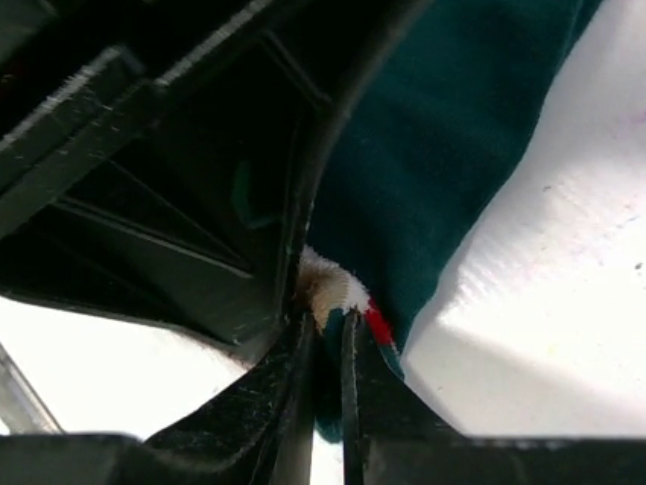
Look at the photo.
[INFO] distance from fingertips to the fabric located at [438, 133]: 60 millimetres
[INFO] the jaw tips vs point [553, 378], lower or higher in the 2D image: higher
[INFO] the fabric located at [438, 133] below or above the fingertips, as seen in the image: above
